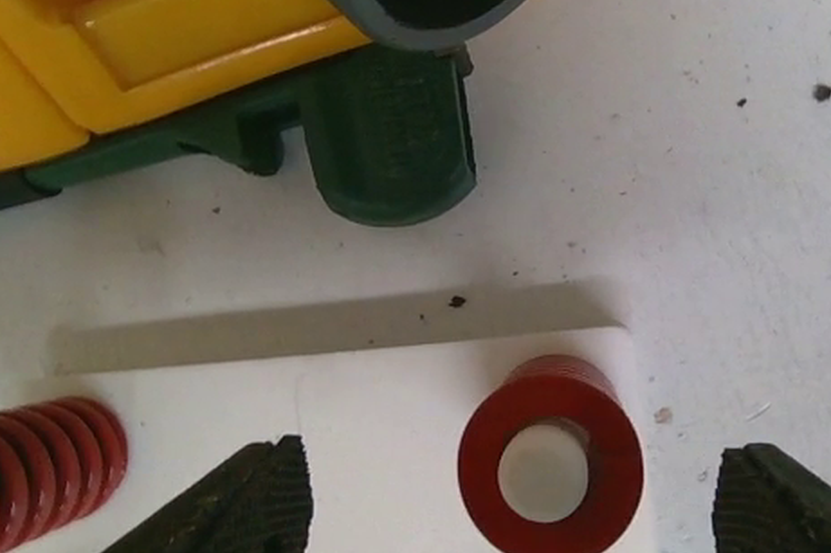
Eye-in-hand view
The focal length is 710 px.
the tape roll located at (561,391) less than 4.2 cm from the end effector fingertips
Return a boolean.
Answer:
true
